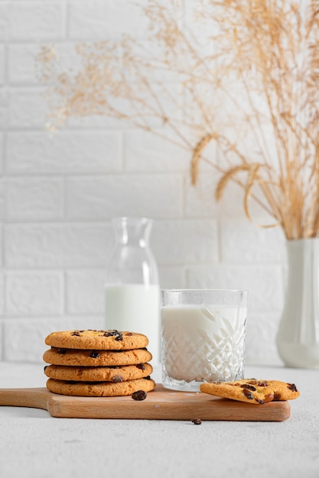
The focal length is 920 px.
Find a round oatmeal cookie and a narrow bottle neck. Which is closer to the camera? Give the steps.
Round oatmeal cookie: at (99, 387), depth ≈ 71.3 cm
Narrow bottle neck: at (132, 231), depth ≈ 110.8 cm
Compare the depths: 71.3 < 110.8
Closer: round oatmeal cookie
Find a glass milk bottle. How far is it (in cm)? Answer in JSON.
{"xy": [134, 283], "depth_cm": 108.5}
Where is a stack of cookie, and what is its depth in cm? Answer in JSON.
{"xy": [98, 363], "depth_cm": 71.0}
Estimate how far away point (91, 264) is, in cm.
122.3
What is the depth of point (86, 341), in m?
0.712
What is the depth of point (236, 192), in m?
1.220
